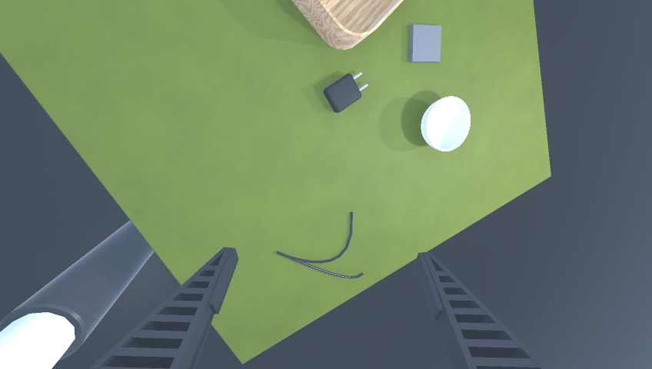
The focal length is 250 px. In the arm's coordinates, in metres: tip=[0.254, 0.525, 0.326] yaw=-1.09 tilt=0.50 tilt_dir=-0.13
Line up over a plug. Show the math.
Plug: at (344, 92)
Spot straight below the gripper: (275, 168)
Error right in the picture ~ 0.099 m
Error up in the picture ~ 0.113 m
Picture right, in the arm's axes = (cos(yaw), sin(yaw)) = (cos(-1.09), sin(-1.09)) = (0.462, -0.887)
Picture up, in the arm's axes = (-sin(yaw), cos(yaw)) = (0.887, 0.462)
Move = error right * picture right + error up * picture up = 0.099 * (0.462, -0.887) + 0.113 * (0.887, 0.462) = (0.146, -0.036) m
Goal = tip + move = (0.254, 0.525) + (0.146, -0.036) = (0.400, 0.489) m
Distance to move = sqrt(0.146**2 + (-0.036)**2) = 0.150 m
Lined up before the move (within 0.02 m)? 0.150 >= 0.02, so no
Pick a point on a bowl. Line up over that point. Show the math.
Bowl: at (446, 124)
Spot straight below the gripper: (275, 168)
Error right in the picture ~ 0.302 m
Error up in the picture ~ 0.074 m
Picture right, in the arm's axes = (cos(yaw), sin(yaw)) = (cos(-1.09), sin(-1.09)) = (0.462, -0.887)
Picture up, in the arm's axes = (-sin(yaw), cos(yaw)) = (0.887, 0.462)
Move = error right * picture right + error up * picture up = 0.302 * (0.462, -0.887) + 0.074 * (0.887, 0.462) = (0.205, -0.234) m
Goal = tip + move = (0.254, 0.525) + (0.205, -0.234) = (0.459, 0.291) m
Distance to move = sqrt(0.205**2 + (-0.234)**2) = 0.311 m
Lined up before the move (within 0.02 m)? 0.311 >= 0.02, so no
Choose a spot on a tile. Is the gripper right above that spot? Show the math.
Tile: at (424, 44)
Spot straight below the gripper: (275, 168)
Error right in the picture ~ 0.237 m
Error up in the picture ~ 0.195 m
Picture right, in the arm's axes = (cos(yaw), sin(yaw)) = (cos(-1.09), sin(-1.09)) = (0.462, -0.887)
Picture up, in the arm's axes = (-sin(yaw), cos(yaw)) = (0.887, 0.462)
Move = error right * picture right + error up * picture up = 0.237 * (0.462, -0.887) + 0.195 * (0.887, 0.462) = (0.282, -0.120) m
Goal = tip + move = (0.254, 0.525) + (0.282, -0.120) = (0.536, 0.405) m
Distance to move = sqrt(0.282**2 + (-0.120)**2) = 0.306 m
Lined up (within 0.02 m)? 0.306 >= 0.02, so no
